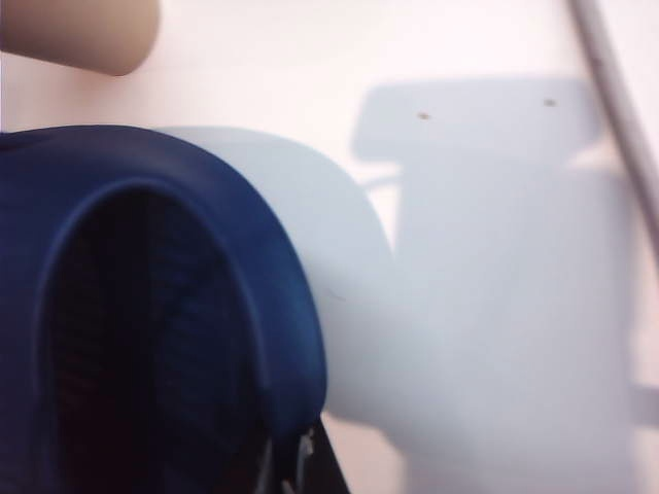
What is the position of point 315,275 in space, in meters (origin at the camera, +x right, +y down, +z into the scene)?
(-0.008, 0.013, 0.197)

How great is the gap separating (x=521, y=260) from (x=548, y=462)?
0.072 m

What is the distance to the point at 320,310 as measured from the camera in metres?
0.197

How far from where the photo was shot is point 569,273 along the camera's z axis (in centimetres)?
16.0

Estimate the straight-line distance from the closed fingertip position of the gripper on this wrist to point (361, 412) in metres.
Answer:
0.103

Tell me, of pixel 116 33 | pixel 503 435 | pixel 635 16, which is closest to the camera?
pixel 635 16

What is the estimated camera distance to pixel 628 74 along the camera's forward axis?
0.149m

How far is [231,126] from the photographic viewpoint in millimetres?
208

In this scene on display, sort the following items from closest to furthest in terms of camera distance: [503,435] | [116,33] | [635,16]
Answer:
[635,16] < [503,435] < [116,33]

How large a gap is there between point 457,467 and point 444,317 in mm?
57

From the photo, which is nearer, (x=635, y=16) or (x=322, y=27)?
(x=635, y=16)

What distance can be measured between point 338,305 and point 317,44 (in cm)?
10.6

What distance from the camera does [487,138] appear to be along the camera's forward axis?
0.168m

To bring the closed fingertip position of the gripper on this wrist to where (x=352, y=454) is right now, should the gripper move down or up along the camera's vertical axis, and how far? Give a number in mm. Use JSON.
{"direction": "down", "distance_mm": 50}

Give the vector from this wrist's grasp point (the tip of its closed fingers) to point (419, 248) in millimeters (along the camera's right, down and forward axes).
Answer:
(41, -36, 84)

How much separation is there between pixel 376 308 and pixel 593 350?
7.7 centimetres

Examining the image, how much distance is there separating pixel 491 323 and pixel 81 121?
0.220 m

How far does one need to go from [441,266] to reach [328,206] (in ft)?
0.169

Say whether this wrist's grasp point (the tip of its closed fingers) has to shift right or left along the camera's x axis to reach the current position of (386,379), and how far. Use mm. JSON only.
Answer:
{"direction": "right", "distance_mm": 29}

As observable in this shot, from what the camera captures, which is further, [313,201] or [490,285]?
[313,201]

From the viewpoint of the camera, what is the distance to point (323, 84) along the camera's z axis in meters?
0.190

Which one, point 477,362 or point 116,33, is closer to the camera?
point 477,362

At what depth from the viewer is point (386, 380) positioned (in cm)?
18.8

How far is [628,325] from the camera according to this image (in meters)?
0.155

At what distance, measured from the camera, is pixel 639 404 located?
6.09 inches

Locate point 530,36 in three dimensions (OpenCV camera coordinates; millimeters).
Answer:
(66, -71, 160)

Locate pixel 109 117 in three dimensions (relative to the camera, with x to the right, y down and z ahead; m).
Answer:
(-0.112, -0.064, 0.234)
